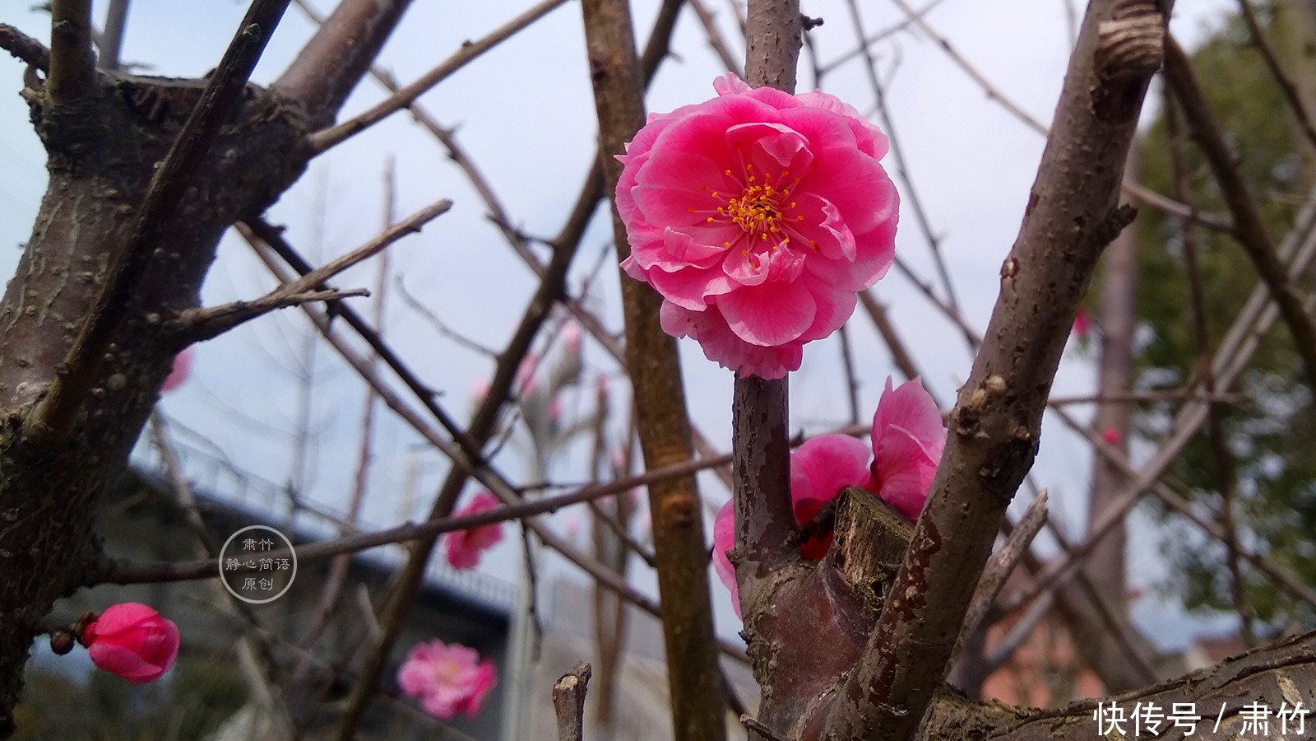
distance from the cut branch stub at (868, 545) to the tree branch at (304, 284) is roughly 8 cm
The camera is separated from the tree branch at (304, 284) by 14 cm.
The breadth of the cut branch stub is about 1 cm.
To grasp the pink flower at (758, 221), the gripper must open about 3 cm.
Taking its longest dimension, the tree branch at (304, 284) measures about 4 cm.
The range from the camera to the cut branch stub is 12 cm.
